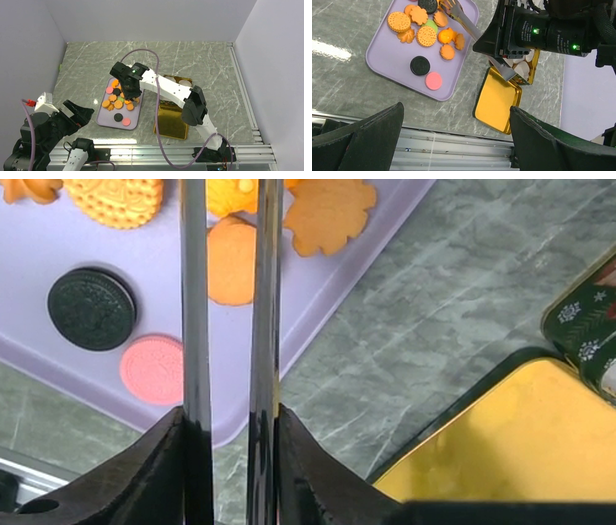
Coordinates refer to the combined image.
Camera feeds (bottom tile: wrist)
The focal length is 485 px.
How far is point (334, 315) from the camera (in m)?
0.257
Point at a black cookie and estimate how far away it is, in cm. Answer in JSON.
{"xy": [93, 309], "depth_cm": 25.1}
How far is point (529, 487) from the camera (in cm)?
30.5
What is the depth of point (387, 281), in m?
0.244
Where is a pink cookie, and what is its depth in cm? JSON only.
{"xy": [152, 371], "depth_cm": 27.6}
